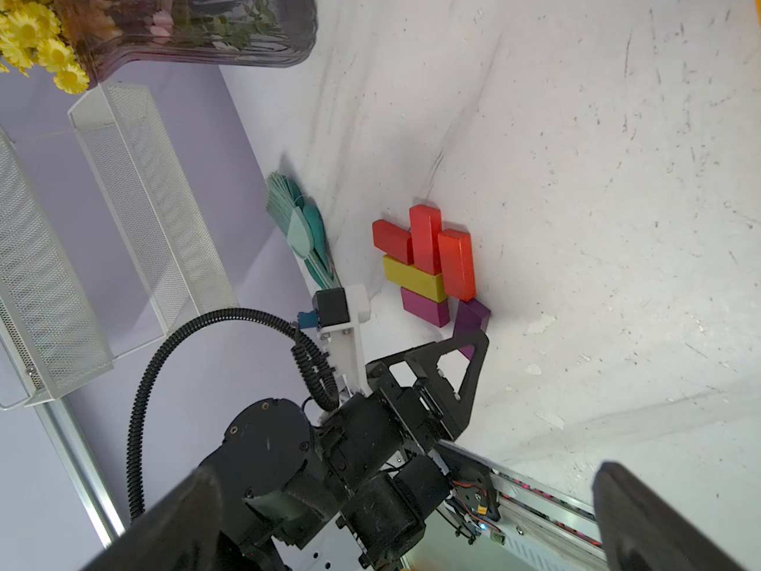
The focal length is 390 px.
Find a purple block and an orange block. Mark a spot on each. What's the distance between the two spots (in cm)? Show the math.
Purple block: at (419, 305), depth ~ 42.8 cm
Orange block: at (454, 242), depth ~ 35.0 cm
Offset across the image ~ 6.6 cm
Depth offset = 42.8 - 35.0 = 7.8 cm
Distance = sqrt(offset across the image**2 + depth offset**2) = sqrt(6.6**2 + 7.8**2) = 10.2 cm
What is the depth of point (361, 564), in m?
0.44
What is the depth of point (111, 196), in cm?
58.7
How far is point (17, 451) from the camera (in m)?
0.56
